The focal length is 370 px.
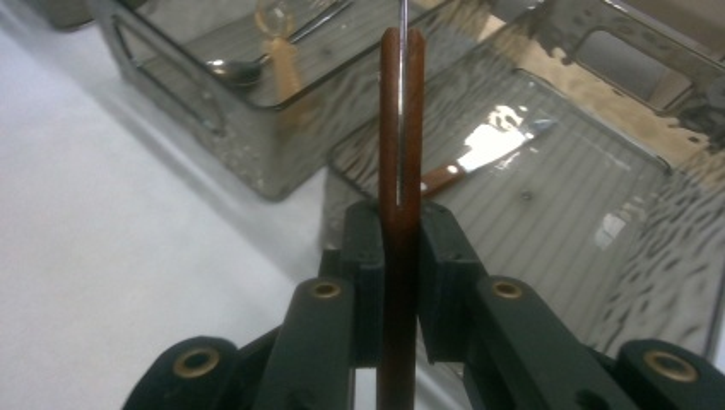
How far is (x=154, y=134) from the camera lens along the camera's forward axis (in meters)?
0.230

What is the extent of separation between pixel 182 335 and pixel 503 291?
16.0 cm

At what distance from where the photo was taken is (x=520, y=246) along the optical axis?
0.760 ft

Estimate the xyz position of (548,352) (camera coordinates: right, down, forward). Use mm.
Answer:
(26, 21, 52)

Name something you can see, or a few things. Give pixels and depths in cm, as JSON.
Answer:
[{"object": "spoon", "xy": [235, 70], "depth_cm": 25.1}]

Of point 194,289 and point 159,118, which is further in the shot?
point 159,118

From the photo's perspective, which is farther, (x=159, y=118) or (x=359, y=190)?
(x=159, y=118)

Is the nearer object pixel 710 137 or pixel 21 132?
pixel 21 132

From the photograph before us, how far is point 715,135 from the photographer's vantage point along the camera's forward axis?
0.268 metres

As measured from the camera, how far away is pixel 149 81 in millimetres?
216

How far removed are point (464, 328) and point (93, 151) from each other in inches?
9.29

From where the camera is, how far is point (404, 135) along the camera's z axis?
8.2cm

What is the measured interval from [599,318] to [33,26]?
16.46 inches

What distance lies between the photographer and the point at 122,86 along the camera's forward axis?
9.67 inches

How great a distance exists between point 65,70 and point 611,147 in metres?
0.403

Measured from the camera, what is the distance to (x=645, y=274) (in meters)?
0.207

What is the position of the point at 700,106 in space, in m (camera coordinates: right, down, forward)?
(0.242, -0.071, 0.265)

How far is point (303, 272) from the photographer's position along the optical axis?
0.657 feet
